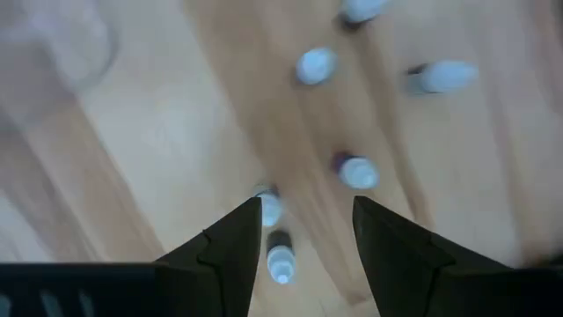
**Q: lateral offset of the small bottle seen at column 354, row 167 from the end effector's fingertips.
[A] 1.3 in left
[B] 1.3 in right**
B

**How far must the jaws travel forward to reach the level of the small bottle seen at column 354, row 167?
[A] 0.5 in
[B] 2.4 in
[C] 0.9 in
[D] 1.5 in**
B

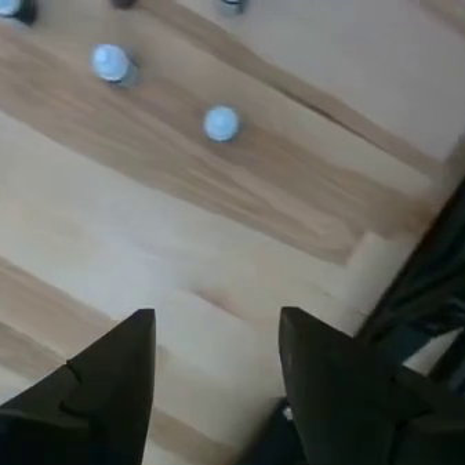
**Q: lateral offset of the small bottle seen at column 113, row 66 from the end effector's fingertips.
[A] 1.8 in left
[B] 1.8 in right**
A

**How far must the jaws travel forward to reach the level of the small bottle seen at column 113, row 66?
[A] 6.2 in
[B] 0.6 in
[C] 1.4 in
[D] 2.9 in**
A

